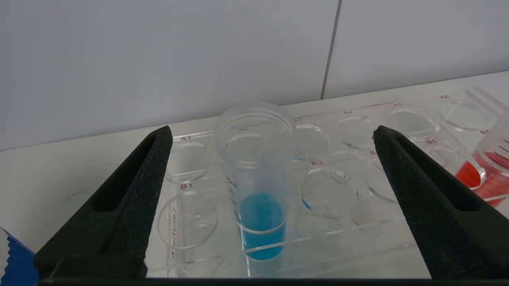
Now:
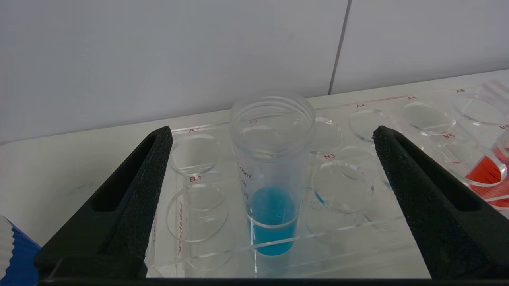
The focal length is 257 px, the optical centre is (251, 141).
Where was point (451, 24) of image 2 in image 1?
[438, 28]
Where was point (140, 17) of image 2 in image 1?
[132, 28]
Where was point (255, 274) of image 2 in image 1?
[249, 277]
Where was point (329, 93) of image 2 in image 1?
[321, 97]
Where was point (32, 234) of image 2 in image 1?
[27, 242]
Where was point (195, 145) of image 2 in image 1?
[187, 152]
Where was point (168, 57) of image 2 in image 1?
[160, 65]
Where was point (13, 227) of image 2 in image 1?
[9, 236]
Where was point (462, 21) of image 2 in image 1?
[449, 26]
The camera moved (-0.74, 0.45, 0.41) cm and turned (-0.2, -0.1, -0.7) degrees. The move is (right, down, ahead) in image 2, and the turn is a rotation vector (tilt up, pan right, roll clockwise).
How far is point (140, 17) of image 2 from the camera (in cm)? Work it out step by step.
Same point in image 1: (132, 28)
Lens distortion: small
With the camera's turn undone = (132, 28) rotated by (0.2, 0.1, 0.7) degrees = (134, 26)
Shift in y = 26 - 17 = 9 px, too small to triangulate
Depth by eye ≈ 20.6 cm
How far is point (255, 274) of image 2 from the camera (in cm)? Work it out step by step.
Same point in image 1: (249, 277)
Lens distortion: small
With the camera's turn undone = (249, 277) rotated by (0.2, 0.1, 0.7) degrees = (248, 276)
Shift in x = 248 - 255 = -7 px, too small to triangulate
Depth by eye ≈ 18.4 cm
